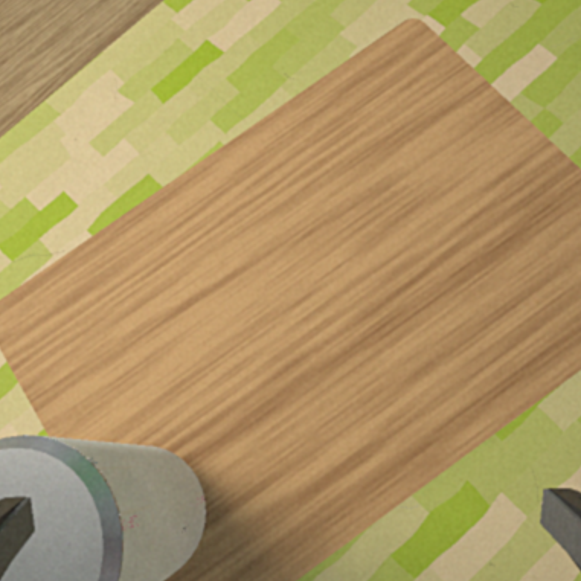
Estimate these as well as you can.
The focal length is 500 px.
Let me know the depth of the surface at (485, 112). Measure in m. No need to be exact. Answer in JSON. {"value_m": 0.31}
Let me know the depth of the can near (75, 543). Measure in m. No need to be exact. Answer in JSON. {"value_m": 0.13}
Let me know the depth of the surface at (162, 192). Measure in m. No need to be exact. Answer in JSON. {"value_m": 0.31}
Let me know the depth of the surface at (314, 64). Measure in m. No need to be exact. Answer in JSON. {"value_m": 0.33}
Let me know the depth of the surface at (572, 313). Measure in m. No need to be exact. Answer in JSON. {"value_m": 0.27}
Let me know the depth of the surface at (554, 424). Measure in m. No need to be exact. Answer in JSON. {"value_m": 0.25}
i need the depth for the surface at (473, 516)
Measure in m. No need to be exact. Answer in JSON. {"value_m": 0.24}
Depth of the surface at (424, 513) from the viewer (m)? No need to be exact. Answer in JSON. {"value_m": 0.24}
